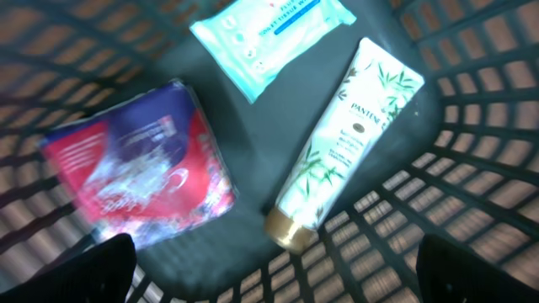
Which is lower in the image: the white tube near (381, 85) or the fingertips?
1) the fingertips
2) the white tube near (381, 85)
1)

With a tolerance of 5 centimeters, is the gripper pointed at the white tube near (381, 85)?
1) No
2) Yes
1)

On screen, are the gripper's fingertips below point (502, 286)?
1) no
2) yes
1)

